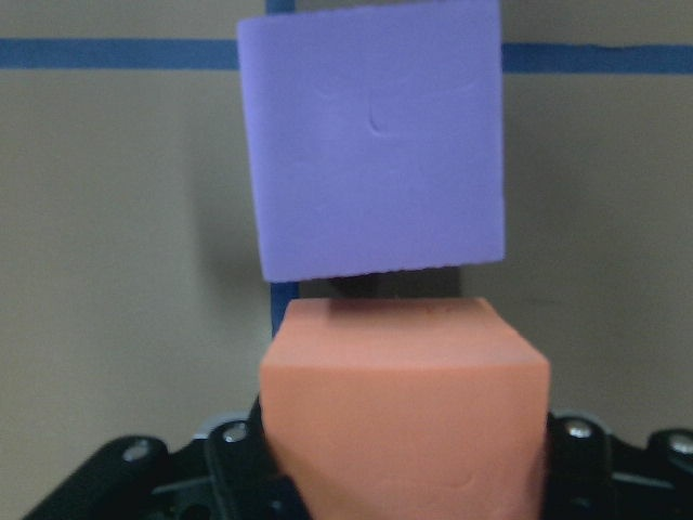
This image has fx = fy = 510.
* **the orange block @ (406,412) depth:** 11.4 centimetres
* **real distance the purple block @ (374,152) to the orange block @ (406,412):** 5.9 centimetres
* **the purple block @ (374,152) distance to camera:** 11.4 centimetres
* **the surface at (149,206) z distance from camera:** 17.9 centimetres
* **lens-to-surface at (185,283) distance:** 18.4 centimetres
